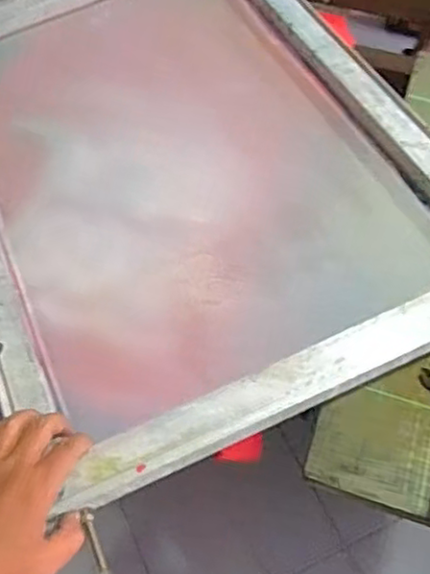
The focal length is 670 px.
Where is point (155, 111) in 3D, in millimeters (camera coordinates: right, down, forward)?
(-71, -208, 786)

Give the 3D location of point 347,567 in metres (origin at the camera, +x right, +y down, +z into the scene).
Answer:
(0.272, 0.576, 1.389)

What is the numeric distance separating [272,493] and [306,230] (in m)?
0.908

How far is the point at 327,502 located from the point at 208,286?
36.52 inches

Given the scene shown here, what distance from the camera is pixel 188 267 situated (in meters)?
0.663

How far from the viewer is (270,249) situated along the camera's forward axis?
0.660 metres

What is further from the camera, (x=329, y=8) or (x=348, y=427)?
(x=329, y=8)

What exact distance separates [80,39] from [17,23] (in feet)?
0.295

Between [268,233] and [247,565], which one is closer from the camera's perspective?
[268,233]

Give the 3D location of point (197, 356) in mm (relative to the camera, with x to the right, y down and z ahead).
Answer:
(-17, 64, 612)

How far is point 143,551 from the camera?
53.93 inches

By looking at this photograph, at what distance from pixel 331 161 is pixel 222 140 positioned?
0.129 meters

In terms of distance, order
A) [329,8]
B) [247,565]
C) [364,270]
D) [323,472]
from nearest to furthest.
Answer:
[323,472] → [364,270] → [329,8] → [247,565]

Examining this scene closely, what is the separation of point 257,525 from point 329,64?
1.007 m

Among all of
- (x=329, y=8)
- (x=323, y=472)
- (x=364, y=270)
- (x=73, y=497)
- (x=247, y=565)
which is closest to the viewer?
(x=73, y=497)

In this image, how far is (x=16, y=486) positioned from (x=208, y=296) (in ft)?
0.843

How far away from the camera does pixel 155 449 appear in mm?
523

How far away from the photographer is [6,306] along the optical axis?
2.023 feet

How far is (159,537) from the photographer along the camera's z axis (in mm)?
1382

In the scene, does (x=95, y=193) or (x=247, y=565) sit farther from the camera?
(x=247, y=565)

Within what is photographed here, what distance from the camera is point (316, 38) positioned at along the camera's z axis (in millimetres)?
770

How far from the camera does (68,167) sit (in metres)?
0.751

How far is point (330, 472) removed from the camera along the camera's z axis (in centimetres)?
58.3
